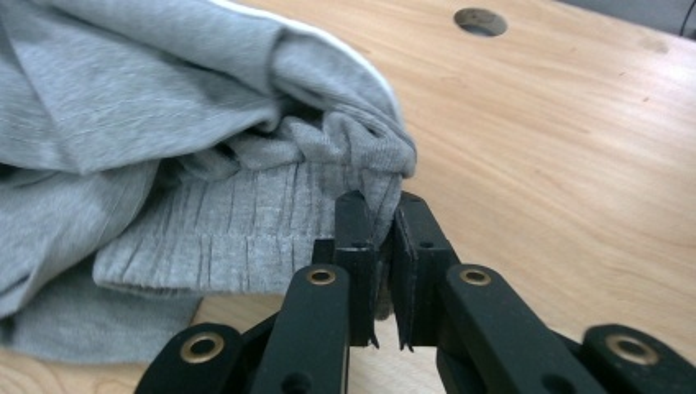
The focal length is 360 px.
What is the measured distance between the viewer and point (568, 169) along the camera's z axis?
9.13 inches

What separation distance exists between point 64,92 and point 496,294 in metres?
0.130

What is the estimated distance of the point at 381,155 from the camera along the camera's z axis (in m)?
0.098

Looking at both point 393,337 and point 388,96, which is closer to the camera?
point 388,96

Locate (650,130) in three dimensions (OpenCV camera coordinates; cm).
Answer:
(22.2, -4.9, 25.7)

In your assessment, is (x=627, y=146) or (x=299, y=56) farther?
(x=627, y=146)

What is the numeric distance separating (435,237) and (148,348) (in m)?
0.133

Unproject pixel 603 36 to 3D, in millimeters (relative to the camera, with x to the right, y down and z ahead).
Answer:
(237, -148, 326)

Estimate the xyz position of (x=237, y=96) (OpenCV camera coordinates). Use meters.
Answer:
(-0.034, -0.032, 0.111)

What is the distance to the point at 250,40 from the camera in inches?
3.98

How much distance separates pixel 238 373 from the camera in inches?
2.16

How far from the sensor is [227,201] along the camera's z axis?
0.113 metres

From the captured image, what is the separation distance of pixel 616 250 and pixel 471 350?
193 millimetres

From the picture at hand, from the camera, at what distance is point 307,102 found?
112mm

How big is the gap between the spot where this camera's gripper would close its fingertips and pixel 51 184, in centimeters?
10.8

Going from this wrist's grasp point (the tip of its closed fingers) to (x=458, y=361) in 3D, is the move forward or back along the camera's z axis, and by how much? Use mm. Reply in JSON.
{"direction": "back", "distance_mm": 43}

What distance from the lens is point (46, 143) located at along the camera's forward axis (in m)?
0.116

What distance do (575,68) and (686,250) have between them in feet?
0.551

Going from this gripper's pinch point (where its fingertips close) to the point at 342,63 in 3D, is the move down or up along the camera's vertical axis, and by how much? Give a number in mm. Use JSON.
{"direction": "up", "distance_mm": 49}

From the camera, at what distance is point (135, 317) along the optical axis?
0.147 metres

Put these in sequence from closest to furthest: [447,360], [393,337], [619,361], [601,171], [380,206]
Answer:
[619,361] → [447,360] → [380,206] → [393,337] → [601,171]

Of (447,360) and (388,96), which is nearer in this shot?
(447,360)

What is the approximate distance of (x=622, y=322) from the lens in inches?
6.98

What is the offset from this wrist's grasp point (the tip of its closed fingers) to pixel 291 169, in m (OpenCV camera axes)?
(-0.027, -0.017, 0.004)

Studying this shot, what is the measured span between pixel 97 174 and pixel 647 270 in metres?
0.261

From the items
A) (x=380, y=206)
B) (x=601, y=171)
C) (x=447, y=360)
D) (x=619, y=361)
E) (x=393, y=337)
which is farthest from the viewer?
(x=601, y=171)

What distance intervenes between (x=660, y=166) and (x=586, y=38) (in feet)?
0.498
